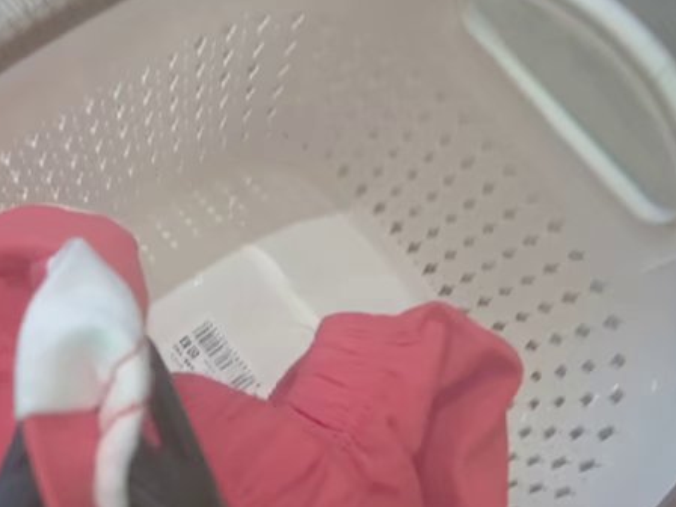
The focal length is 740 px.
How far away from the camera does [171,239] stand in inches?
14.70

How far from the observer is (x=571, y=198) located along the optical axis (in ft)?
0.94

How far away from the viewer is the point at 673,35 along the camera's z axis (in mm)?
482

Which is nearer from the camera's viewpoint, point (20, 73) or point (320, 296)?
point (20, 73)

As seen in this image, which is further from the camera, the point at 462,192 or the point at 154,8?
the point at 462,192

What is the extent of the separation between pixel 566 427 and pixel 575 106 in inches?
8.57

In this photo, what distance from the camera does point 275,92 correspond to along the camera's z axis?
1.129 feet

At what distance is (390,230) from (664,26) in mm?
219

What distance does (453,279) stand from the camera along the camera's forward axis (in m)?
0.37

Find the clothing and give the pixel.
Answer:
(374, 470)

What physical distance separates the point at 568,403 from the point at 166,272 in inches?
7.31

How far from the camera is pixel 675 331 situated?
266 mm

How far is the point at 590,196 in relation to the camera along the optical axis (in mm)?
279

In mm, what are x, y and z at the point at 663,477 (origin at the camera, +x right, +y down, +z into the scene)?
(90, 65, 242)

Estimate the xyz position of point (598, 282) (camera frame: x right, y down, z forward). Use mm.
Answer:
(87, 10, 292)

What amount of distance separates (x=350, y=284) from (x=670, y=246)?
0.517ft

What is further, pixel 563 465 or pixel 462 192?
pixel 462 192

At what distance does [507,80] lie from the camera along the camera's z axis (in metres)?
0.28
